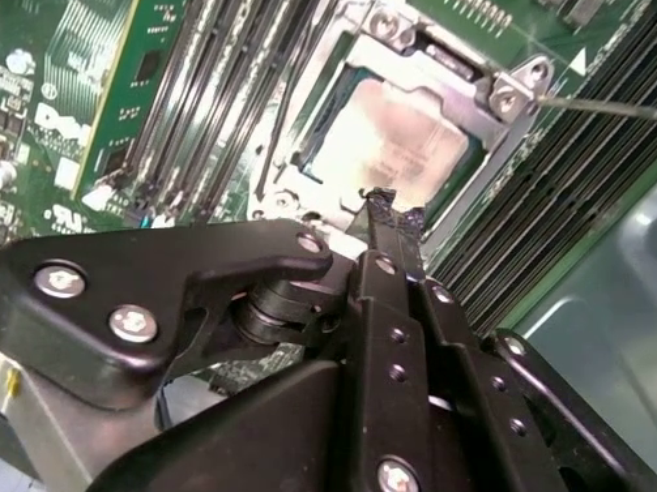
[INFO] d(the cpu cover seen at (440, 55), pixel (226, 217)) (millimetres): 95
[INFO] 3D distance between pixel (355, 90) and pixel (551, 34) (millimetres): 63
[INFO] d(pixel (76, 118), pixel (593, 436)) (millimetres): 183
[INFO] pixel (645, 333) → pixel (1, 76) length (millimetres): 229
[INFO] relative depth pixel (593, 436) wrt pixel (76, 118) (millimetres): -90
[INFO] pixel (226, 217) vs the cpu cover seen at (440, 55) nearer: cpu cover seen at (440, 55)
